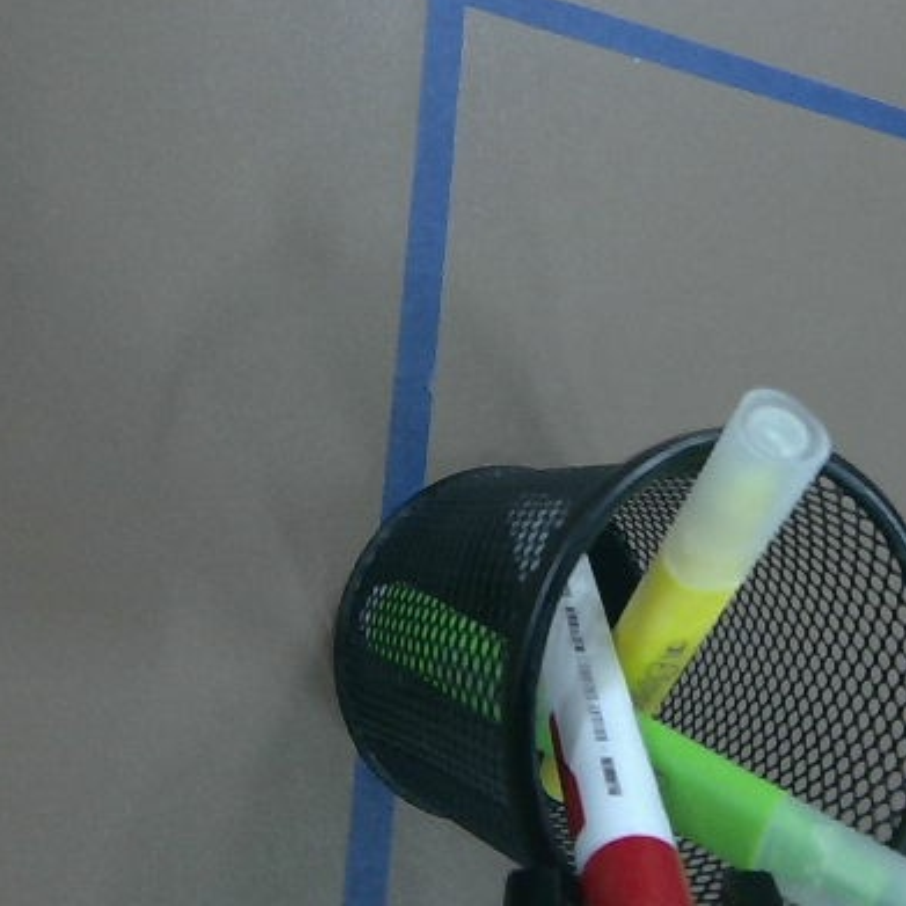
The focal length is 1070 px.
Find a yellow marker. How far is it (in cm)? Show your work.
Pixel: (770, 453)
Edges: (672, 523), (747, 574)
Size in the image = √((747 - 672)² + (574 - 523)²) = 91 px
Real size ≈ 1.5 cm
Distance from the camera = focal length · real size / size in the image = 1070 · 1.5 / 91 = 17.6 cm
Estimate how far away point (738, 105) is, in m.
0.315
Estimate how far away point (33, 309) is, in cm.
21.8
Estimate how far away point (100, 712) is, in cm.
21.5
